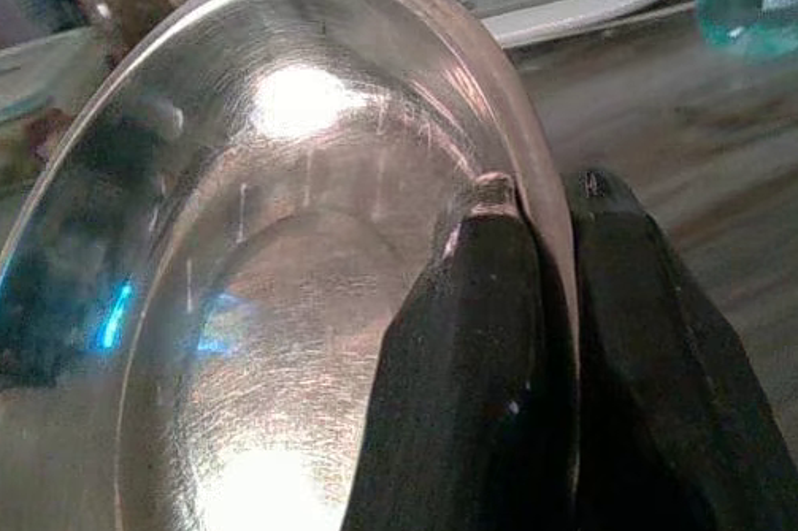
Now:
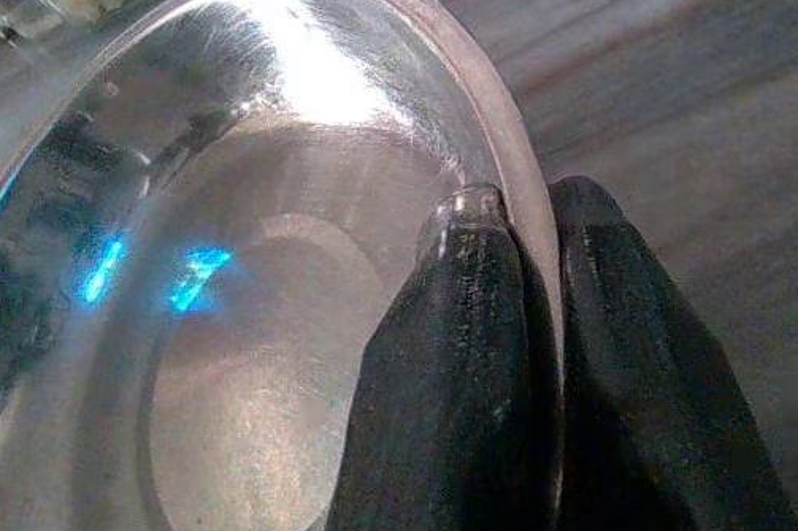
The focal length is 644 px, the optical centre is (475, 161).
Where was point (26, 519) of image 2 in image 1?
out of view
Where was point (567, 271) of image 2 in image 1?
on the gripper
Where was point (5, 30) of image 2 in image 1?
out of view
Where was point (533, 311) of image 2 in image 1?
on the gripper
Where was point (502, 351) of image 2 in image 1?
on the gripper
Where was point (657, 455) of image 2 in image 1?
on the gripper
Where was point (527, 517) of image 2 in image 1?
on the gripper
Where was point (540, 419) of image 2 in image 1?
on the gripper
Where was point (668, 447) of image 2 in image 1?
on the gripper
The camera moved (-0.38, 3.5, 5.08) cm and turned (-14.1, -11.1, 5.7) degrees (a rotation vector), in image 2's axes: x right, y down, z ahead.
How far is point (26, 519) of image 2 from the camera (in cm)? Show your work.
Match in image 1: out of view, so can't triangulate
Depth ≈ 14.3 cm
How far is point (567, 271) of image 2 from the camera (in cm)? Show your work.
Match in image 1: it moves with the camera, so can't triangulate
Depth ≈ 7.5 cm
